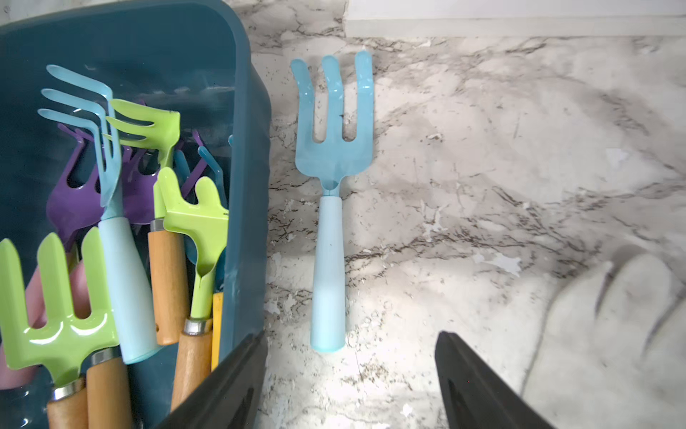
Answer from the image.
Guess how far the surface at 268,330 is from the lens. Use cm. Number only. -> 19.1
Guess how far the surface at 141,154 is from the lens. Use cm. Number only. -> 21.3
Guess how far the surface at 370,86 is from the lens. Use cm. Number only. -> 20.0
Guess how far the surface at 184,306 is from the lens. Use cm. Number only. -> 17.9
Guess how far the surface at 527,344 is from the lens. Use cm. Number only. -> 16.4
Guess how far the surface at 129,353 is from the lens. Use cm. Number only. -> 16.9
